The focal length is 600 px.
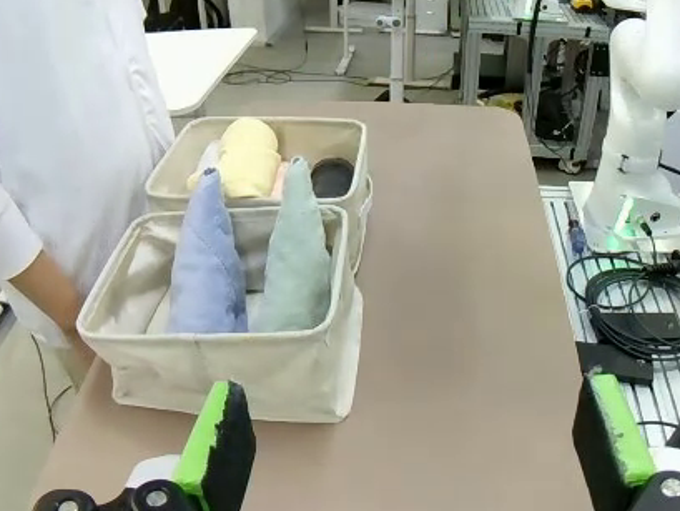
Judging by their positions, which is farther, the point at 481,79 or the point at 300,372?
the point at 481,79

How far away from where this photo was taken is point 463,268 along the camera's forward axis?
816 millimetres

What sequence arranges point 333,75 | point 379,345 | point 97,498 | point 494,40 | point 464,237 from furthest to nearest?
point 333,75 > point 494,40 > point 464,237 > point 379,345 > point 97,498

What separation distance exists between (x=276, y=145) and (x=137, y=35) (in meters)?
0.278

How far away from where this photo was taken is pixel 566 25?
7.256 feet

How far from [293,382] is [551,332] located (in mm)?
335

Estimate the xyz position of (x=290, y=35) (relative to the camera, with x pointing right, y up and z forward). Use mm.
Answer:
(-407, 1680, 4421)

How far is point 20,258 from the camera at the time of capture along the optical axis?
2.265ft

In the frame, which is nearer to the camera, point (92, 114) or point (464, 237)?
point (92, 114)

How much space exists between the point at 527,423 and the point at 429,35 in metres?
4.032

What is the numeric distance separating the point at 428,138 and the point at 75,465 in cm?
82.1

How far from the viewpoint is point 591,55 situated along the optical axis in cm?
236.2

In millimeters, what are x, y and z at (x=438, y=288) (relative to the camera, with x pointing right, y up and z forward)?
(130, -45, 791)

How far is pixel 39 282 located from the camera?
72.8cm

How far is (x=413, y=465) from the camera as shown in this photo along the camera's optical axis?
587 millimetres

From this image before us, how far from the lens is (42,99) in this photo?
677 mm

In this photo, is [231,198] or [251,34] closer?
[231,198]

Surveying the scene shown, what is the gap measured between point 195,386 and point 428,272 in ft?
1.168

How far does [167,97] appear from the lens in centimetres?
135.8

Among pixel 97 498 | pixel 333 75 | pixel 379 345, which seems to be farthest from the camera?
pixel 333 75

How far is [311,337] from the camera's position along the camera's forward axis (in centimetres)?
55.3

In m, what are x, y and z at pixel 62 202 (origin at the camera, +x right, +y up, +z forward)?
(-0.373, 0.067, 0.747)

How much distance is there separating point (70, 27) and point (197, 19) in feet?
11.690
